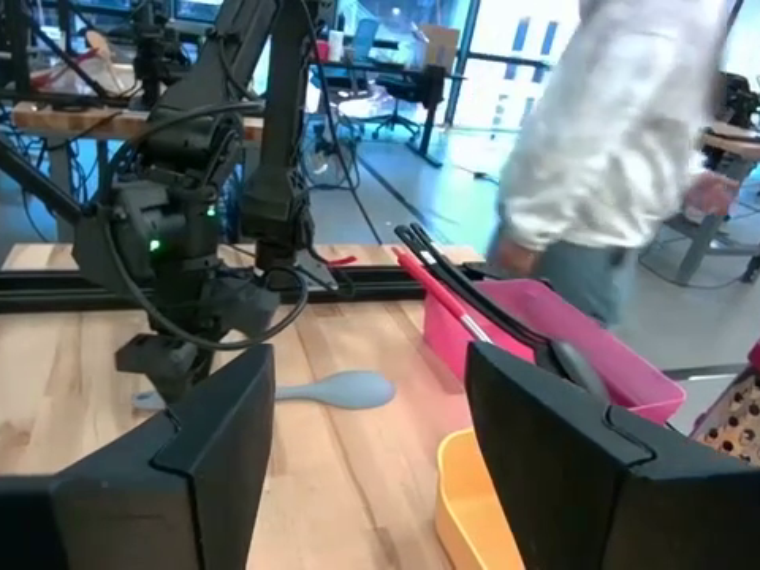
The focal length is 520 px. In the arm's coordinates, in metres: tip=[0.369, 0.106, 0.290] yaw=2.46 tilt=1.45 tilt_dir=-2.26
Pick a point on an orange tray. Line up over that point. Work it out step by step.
Orange tray: pixel (477, 509)
Where the gripper would land: below the image
Error right in the image ≈ 0.141 m
Error up in the image ≈ 0.220 m
Image right, in the arm's axes = (cos(yaw), sin(yaw)) = (cos(2.46), sin(2.46)) = (-0.777, 0.630)
Image up, in the arm's axes = (-sin(yaw), cos(yaw)) = (-0.630, -0.777)
Move = error right × image right + error up × image up = 0.141 × (-0.777, 0.630) + 0.220 × (-0.630, -0.777) = (-0.248, -0.082) m
Goal = tip + move = (0.369, 0.106) + (-0.248, -0.082) = (0.121, 0.024) m
Distance to move = √((-0.248)² + (-0.082)²) = 0.261 m
Lined up to begin with (within 0.02 m)? 0.261 ≥ 0.02, so no
